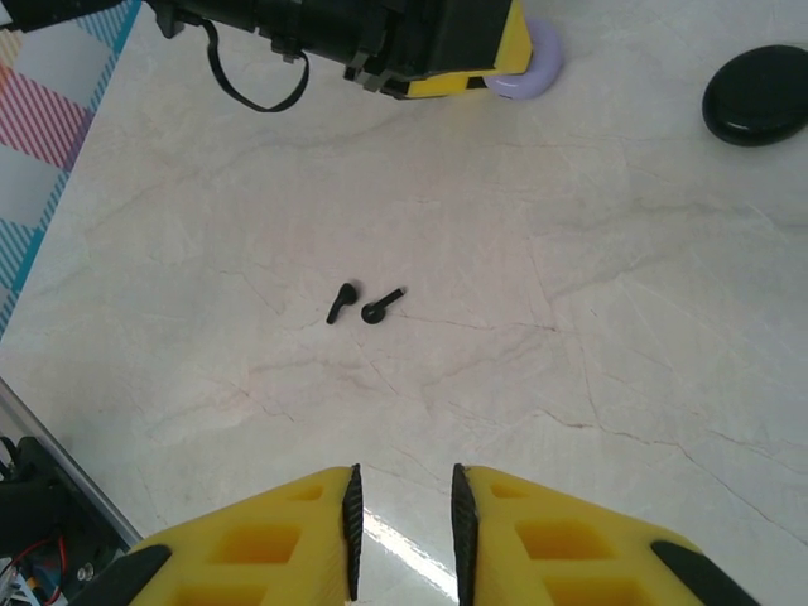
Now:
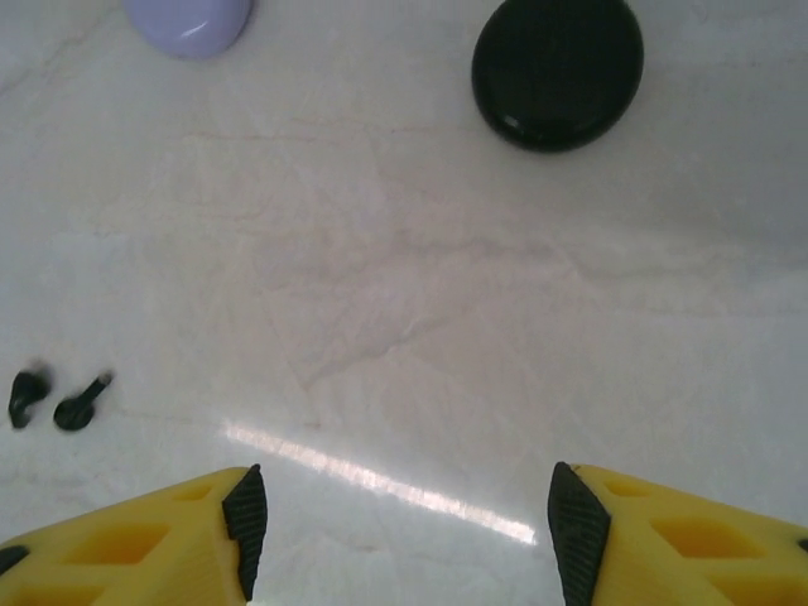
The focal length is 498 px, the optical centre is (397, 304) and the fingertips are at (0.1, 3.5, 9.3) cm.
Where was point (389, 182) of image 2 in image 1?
[633, 170]
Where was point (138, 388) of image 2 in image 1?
[422, 299]
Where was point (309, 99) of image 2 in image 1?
[584, 124]
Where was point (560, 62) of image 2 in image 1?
[767, 88]
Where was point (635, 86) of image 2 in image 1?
out of view
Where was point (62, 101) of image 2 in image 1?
[419, 128]
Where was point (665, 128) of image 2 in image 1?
out of view
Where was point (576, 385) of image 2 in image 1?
[768, 303]
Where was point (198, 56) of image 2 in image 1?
[517, 98]
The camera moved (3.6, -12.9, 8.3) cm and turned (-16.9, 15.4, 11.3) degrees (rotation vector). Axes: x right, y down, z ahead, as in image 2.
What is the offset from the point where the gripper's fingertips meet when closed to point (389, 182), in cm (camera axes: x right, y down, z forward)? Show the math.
Same point in image 1: (633, 170)
Lens distortion: small
Corrected for the turn = (633, 170) rotated by (16.9, -15.4, -11.3) degrees = (459, -22)
Parallax in y = -22 - 182 = -204 px
Pixels from centre = -22 - 304 = -326 px
Depth = (focal length * move down - pixels from centre * move ahead) / parallax = (498 * (-12.9) - (-326) * 8.3) / (-204) = (-6424.2 - (-2705.8)) / (-204) = -3718.4 / (-204) = 18.2 cm
Right of the camera = (x - centre x) * depth / focal length = (389 - 397) * 18.2 / 498 = -0.3 cm
Down from the camera = (y - centre y) * depth / focal length = (182 - 304) * 18.2 / 498 = -4.5 cm
From the fingertips = (right, down, depth) - fingertips = (-0.3, -4.5, 18.2) - (0.1, 3.5, 9.3) = (-0.4, -8.0, 8.9) cm
Is that point where the fingertips would close? no
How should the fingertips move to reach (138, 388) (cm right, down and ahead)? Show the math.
Same point in image 1: (422, 299)
Lens distortion: small
Corrected for the turn = (422, 299) rotated by (16.9, -15.4, -11.3) degrees = (267, 154)
Parallax in y = 154 - 388 = -234 px
Pixels from centre = 154 - 304 = -150 px
Depth = (focal length * move down - pixels from centre * move ahead) / parallax = (498 * (-12.9) - (-150) * 8.3) / (-234) = (-6424.2 - (-1245)) / (-234) = -5179.2 / (-234) = 22.1 cm
Right of the camera = (x - centre x) * depth / focal length = (138 - 397) * 22.1 / 498 = -11.5 cm
Down from the camera = (y - centre y) * depth / focal length = (388 - 304) * 22.1 / 498 = 3.7 cm
From the fingertips = (right, down, depth) - fingertips = (-11.5, 3.7, 22.1) - (0.1, 3.5, 9.3) = (-11.6, 0.2, 12.8) cm
Is that point where the fingertips would close? no
